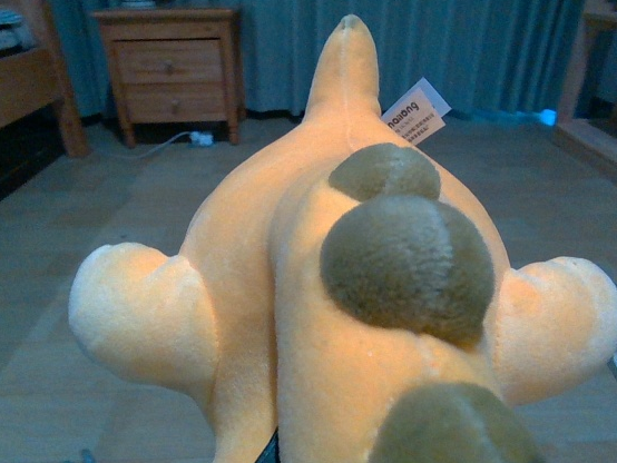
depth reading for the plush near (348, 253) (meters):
0.06
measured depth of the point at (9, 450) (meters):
0.66
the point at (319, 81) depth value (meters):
0.19
